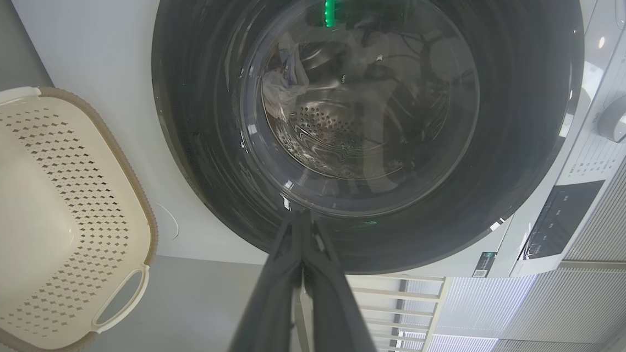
Q: How do the surface at <347, 46> and the surface at <251, 131> compare, which is closer to the camera?
A: The surface at <347, 46>
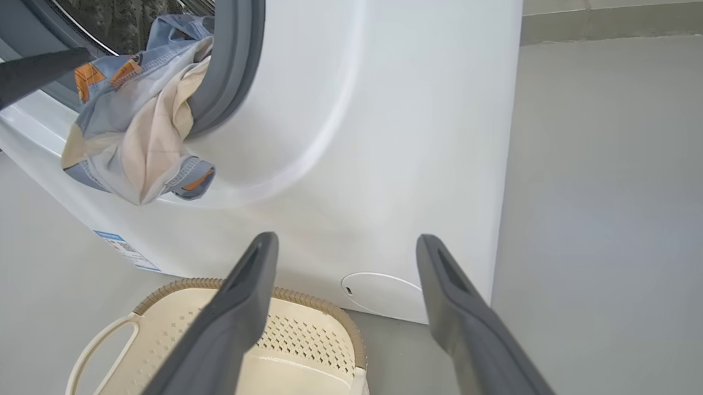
Q: How do the surface at <469, 238> and the surface at <582, 203> compare, which is closer to the camera?
A: The surface at <469, 238>
